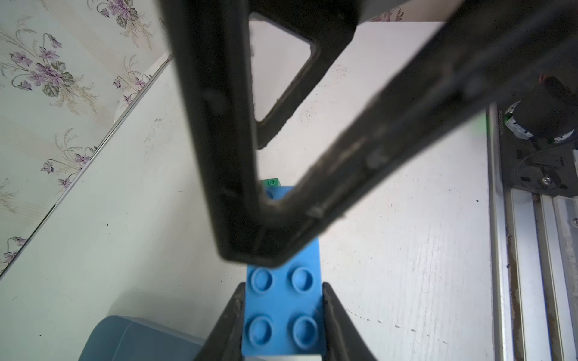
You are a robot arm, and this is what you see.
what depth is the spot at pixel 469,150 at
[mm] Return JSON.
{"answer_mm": 300}
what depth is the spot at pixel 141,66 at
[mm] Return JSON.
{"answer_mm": 549}
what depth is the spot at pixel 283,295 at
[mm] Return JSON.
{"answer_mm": 85}
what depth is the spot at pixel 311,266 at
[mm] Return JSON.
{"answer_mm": 90}
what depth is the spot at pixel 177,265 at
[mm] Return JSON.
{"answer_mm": 306}
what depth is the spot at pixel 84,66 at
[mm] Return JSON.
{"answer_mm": 447}
